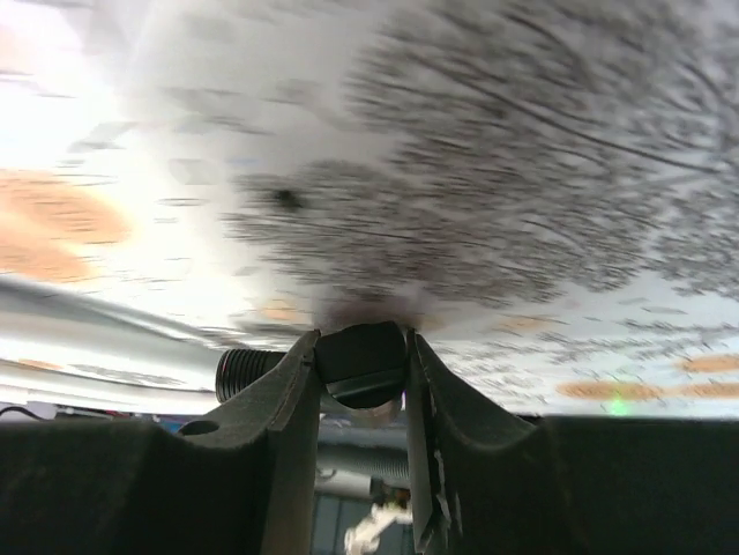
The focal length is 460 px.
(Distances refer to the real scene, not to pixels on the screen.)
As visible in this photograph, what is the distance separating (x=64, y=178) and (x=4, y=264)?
0.074 meters

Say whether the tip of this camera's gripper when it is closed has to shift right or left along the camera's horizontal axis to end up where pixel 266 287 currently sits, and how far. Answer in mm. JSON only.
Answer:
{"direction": "left", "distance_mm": 28}

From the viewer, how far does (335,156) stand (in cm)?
7.1

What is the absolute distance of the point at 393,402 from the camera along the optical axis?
0.137m

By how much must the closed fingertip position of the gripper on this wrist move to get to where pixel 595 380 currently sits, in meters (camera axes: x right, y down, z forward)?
(0.091, 0.020, 0.029)

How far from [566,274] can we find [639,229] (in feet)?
0.068

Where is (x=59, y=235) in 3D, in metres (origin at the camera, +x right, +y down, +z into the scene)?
(-0.077, -0.012, 0.112)

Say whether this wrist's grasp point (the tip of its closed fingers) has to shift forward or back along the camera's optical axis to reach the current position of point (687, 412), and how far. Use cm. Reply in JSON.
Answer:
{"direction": "forward", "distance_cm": 6.2}

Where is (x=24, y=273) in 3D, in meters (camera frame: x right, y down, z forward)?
(-0.110, -0.003, 0.142)

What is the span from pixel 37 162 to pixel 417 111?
7.1 cm

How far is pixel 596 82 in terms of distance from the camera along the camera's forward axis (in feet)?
0.171

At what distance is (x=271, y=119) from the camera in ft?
0.213

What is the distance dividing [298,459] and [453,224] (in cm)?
5.2

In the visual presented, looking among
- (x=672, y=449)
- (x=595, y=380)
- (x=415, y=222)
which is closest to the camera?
(x=672, y=449)

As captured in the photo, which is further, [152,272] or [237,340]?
[237,340]

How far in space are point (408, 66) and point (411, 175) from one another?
21 millimetres

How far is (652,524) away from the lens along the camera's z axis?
0.096 ft

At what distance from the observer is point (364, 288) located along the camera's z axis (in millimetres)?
119

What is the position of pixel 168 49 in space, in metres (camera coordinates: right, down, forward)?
(-0.025, -0.029, 0.056)

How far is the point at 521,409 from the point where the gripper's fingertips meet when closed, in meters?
0.151

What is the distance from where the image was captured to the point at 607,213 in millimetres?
75

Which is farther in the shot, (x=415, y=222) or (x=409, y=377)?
(x=409, y=377)

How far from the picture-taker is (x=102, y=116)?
69 millimetres

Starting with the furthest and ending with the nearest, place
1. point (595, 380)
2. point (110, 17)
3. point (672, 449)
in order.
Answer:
point (595, 380), point (110, 17), point (672, 449)

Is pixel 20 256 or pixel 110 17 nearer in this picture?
pixel 110 17

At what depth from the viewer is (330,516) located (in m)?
2.705

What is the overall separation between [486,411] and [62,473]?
0.067 meters
